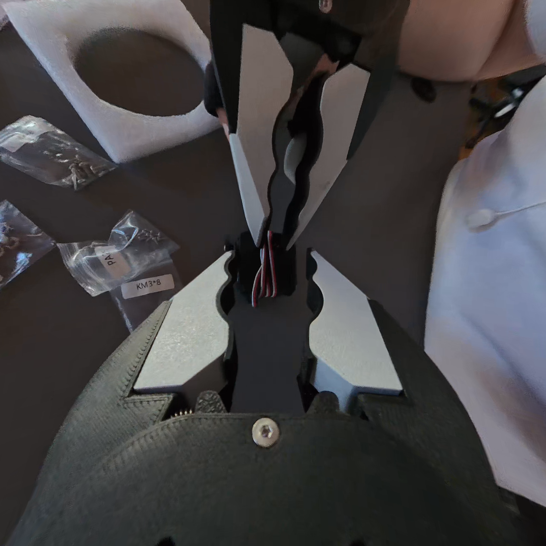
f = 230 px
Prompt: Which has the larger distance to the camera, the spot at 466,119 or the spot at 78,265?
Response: spot at 466,119

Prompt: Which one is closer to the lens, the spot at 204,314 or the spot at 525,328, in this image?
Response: spot at 204,314

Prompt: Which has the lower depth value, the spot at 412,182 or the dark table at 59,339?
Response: dark table at 59,339

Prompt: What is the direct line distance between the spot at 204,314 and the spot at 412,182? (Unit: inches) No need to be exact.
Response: 10

